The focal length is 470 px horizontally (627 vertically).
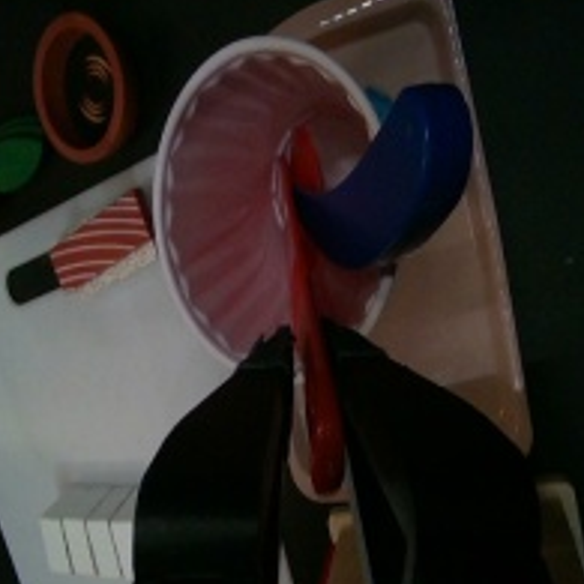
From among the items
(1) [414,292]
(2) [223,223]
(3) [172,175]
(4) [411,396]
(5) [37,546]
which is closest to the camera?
(4) [411,396]

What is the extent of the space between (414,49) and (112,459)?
12.30 inches

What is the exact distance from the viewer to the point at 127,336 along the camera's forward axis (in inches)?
13.69

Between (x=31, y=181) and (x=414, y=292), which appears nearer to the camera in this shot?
(x=414, y=292)

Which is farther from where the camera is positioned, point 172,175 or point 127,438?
point 127,438

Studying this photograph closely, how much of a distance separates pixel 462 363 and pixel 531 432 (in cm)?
4.8

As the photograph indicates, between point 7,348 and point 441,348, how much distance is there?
34.2cm

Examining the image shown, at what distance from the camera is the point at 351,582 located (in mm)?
271

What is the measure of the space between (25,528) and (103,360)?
0.164 meters

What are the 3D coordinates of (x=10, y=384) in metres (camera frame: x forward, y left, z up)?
(0.390, 0.239, -0.059)

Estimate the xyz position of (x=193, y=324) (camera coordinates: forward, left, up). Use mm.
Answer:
(201, 42, -11)

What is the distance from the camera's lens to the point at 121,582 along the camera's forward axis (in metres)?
0.394

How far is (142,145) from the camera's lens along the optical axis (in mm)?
313

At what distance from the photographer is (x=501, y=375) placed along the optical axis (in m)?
0.276

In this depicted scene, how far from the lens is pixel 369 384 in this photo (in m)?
0.100

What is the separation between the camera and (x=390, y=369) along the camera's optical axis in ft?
0.346

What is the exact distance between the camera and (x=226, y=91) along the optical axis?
190 millimetres

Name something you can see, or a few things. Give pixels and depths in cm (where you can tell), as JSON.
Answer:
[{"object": "knife-like utensil", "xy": [315, 357]}, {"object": "board", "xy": [103, 399], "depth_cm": 36.5}, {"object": "red plastic cup", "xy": [238, 184], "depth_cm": 24.1}]
